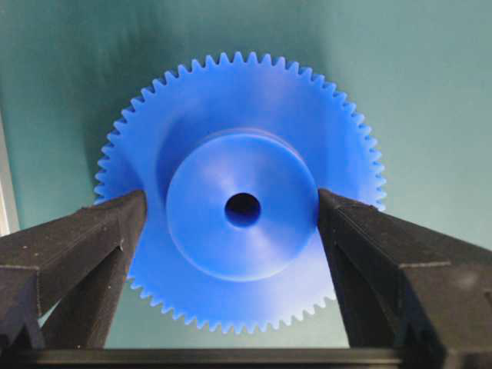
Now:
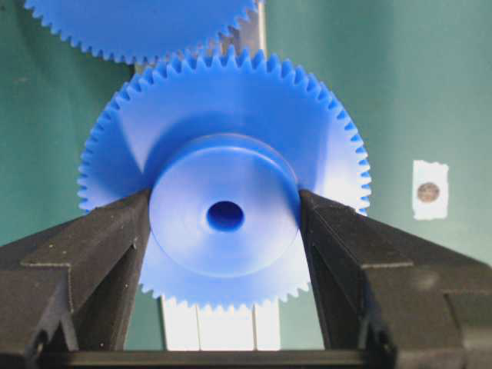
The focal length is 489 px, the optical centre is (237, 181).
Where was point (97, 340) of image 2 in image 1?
on the gripper
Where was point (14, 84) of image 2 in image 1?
out of view
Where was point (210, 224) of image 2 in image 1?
moved
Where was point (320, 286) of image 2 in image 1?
on the gripper
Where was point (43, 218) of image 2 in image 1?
out of view
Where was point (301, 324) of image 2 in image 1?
hidden
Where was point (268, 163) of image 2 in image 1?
moved
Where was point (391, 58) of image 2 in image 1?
out of view
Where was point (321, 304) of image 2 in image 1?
on the gripper
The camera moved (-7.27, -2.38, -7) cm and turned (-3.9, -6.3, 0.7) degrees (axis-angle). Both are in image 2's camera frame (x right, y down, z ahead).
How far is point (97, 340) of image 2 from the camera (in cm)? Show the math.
Match in image 1: it moves with the camera, so can't triangulate
Depth by eye ≈ 12.1 cm
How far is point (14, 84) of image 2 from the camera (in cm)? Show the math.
Match in image 1: out of view, so can't triangulate
Depth by eye ≈ 25.9 cm
